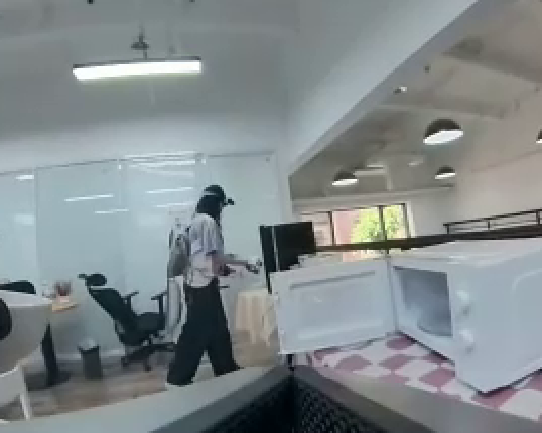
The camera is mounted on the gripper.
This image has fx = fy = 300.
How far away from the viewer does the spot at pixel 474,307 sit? approx. 1.5 feet
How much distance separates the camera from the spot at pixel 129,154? approx. 12.3 feet
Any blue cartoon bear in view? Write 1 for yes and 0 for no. 0
